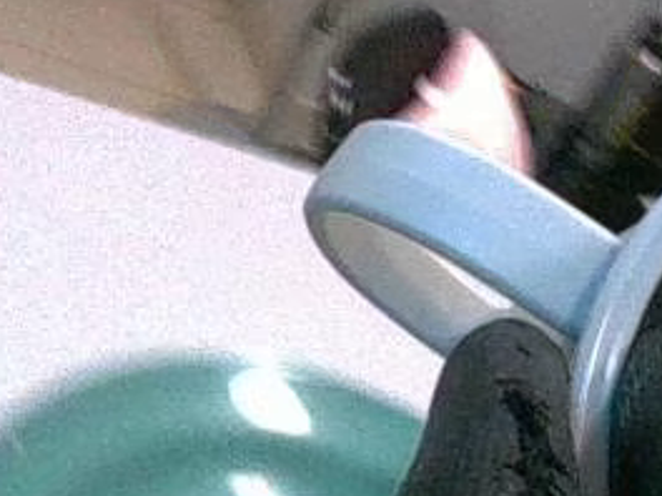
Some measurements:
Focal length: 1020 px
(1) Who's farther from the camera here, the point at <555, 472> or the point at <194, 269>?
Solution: The point at <194, 269>.
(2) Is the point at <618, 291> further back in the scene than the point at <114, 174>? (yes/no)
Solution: No.
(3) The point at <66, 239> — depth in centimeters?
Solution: 42.9 centimeters.
